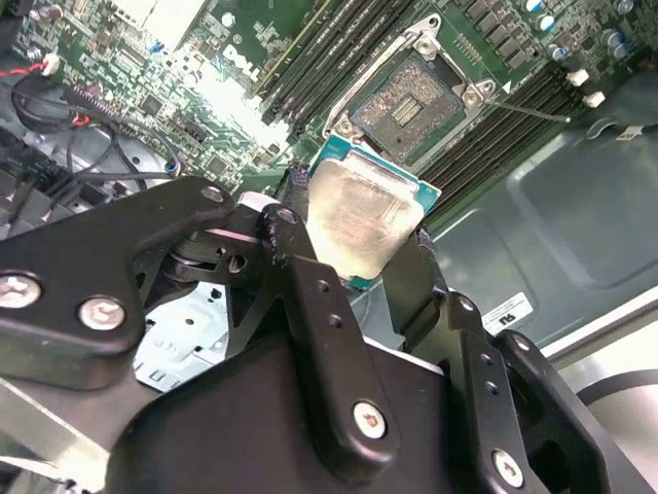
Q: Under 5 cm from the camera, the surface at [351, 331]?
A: no
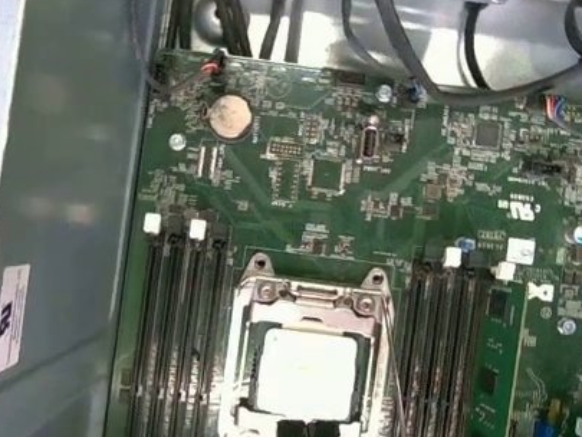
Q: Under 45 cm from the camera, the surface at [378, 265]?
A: yes
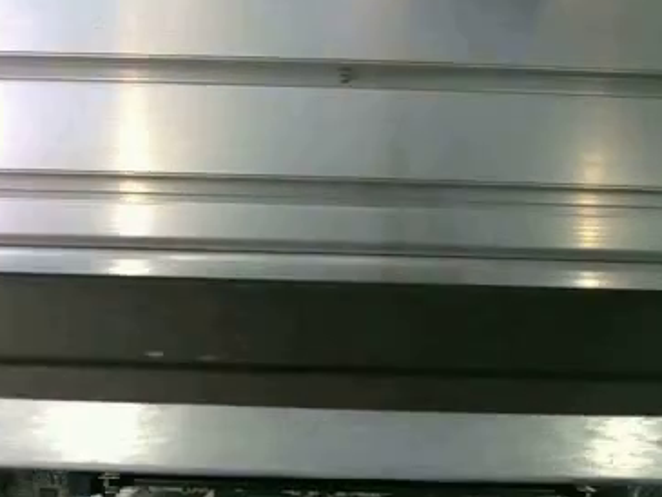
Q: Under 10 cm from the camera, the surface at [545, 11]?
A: no
